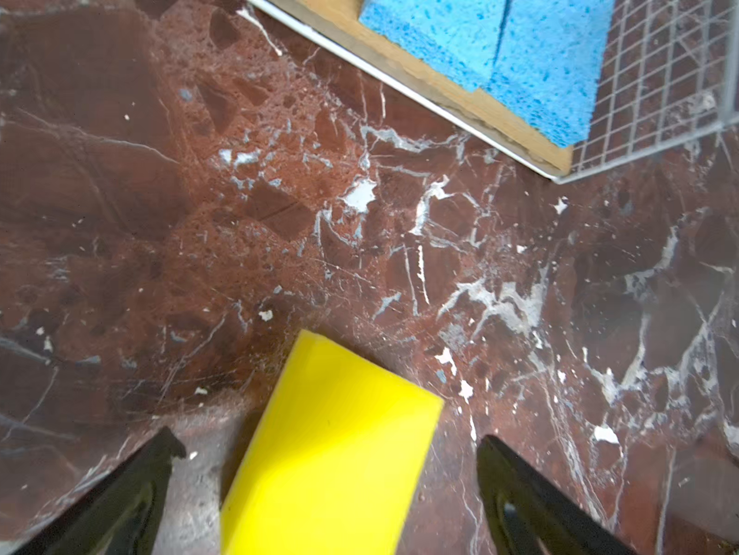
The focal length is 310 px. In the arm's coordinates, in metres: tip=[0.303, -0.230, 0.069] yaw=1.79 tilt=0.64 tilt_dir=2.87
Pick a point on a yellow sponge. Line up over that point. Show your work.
Yellow sponge: pixel (321, 494)
Spot straight below the gripper: (295, 421)
Gap right in the image ≈ 0.010 m
Gap up in the image ≈ -0.026 m
Image right, in the arm's axes = (cos(yaw), sin(yaw)) = (cos(1.79), sin(1.79)) = (-0.217, 0.976)
Image up, in the arm's axes = (-sin(yaw), cos(yaw)) = (-0.976, -0.217)
Move = gap right × image right + gap up × image up = 0.010 × (-0.217, 0.976) + (-0.026) × (-0.976, -0.217) = (0.023, 0.015) m
Target = tip + move = (0.303, -0.230) + (0.023, 0.015) = (0.326, -0.215) m
Length of the move = √(0.023² + 0.015²) = 0.027 m
Lined up before moving (within 0.02 m)? 0.027 ≥ 0.02, so no
